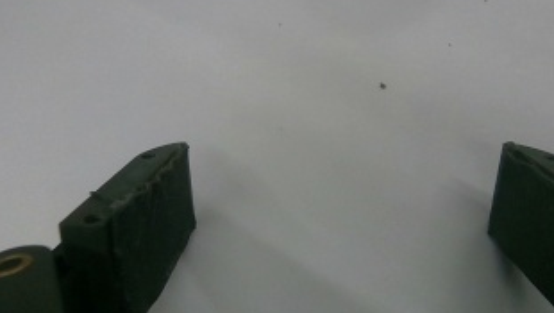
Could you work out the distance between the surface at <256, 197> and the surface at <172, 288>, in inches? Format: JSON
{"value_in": 1.2}

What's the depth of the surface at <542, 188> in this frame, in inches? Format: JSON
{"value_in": 2.8}

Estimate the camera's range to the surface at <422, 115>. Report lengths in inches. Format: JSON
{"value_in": 4.6}

